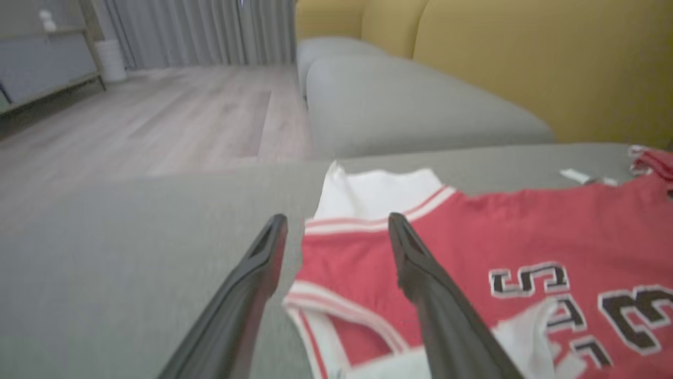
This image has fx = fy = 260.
The distance from the camera to the jersey at (526, 231) is 23 centimetres.
In this image, the depth of the point at (572, 153) is roughly 41 centimetres.
Looking at the point at (179, 199) and the point at (298, 96), what sits nearer the lens is the point at (179, 199).
